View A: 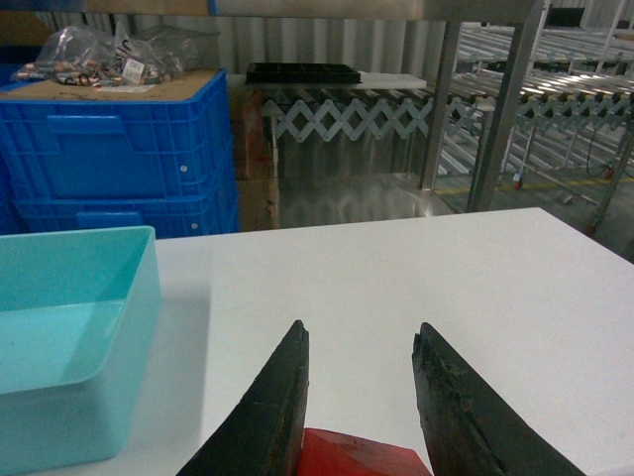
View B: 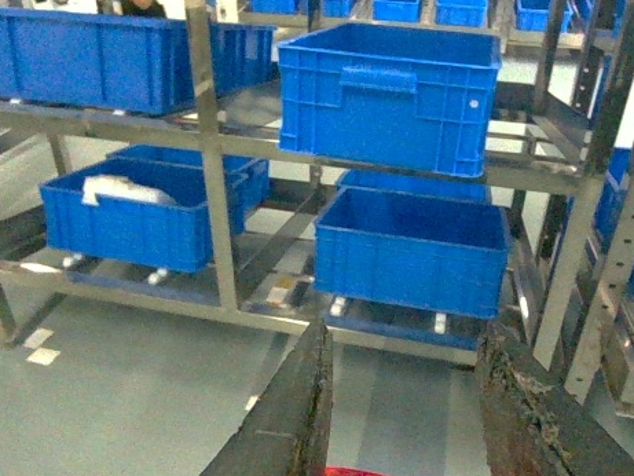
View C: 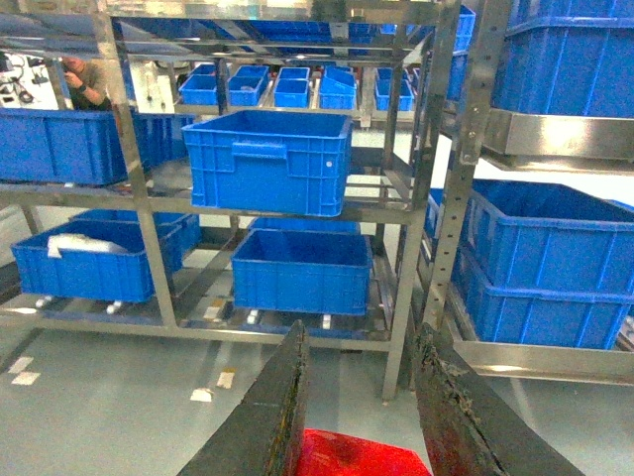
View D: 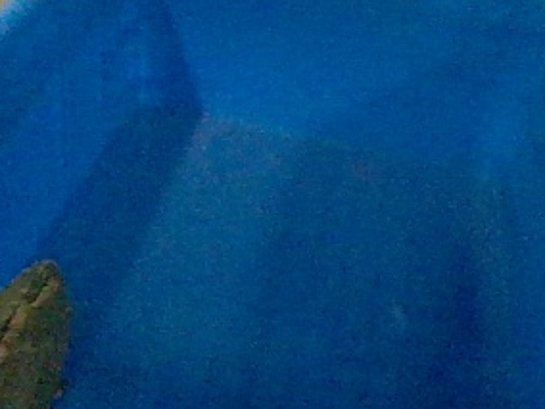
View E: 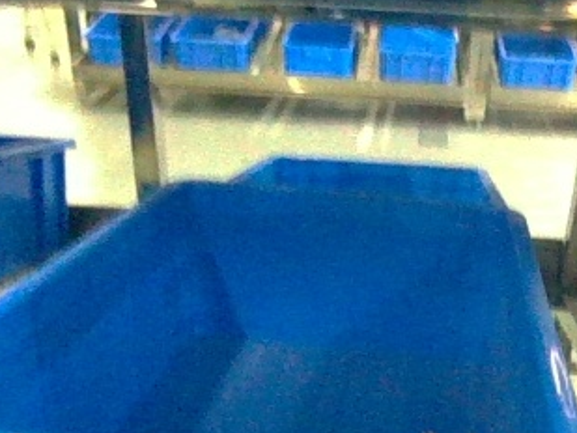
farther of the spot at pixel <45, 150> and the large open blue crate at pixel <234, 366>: the spot at pixel <45, 150>
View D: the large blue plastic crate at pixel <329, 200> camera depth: 0.569 meters
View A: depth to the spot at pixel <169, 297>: 0.517 meters
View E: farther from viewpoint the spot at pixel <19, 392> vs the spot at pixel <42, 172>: the spot at pixel <42, 172>
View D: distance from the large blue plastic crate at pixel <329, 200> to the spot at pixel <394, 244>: 0.060 meters
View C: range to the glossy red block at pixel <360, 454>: 0.096 meters
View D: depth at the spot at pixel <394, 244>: 0.541 meters
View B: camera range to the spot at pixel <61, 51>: 1.062 meters
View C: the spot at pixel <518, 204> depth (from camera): 1.252 meters
